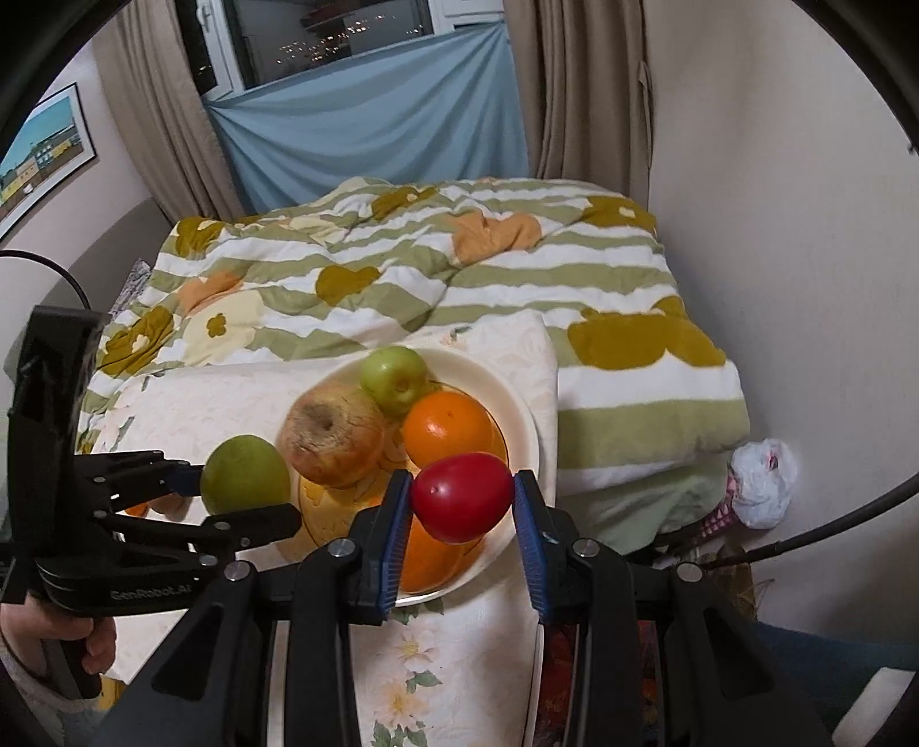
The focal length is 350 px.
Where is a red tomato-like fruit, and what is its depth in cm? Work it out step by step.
Position in the image: (460, 496)
Edges: (418, 519), (510, 473)
Span in the image = sqrt((510 - 418)^2 + (519 - 473)^2) = 103 px
Real span: about 3.4 cm
Distance = focal length * real span / span in the image = 350 * 3.4 / 103 = 11.6 cm
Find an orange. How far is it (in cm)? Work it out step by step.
Position in the image: (445, 424)
Edges: (402, 434), (491, 420)
Span in the image = sqrt((491 - 402)^2 + (434 - 420)^2) = 90 px
Real span: about 5.8 cm
Distance = focal length * real span / span in the image = 350 * 5.8 / 90 = 22.6 cm
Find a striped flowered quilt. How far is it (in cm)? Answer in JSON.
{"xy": [221, 310], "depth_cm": 73.0}
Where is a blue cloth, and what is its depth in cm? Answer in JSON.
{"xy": [432, 107], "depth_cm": 102.6}
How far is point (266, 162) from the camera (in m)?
1.168
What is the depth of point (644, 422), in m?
0.379
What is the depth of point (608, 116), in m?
0.850
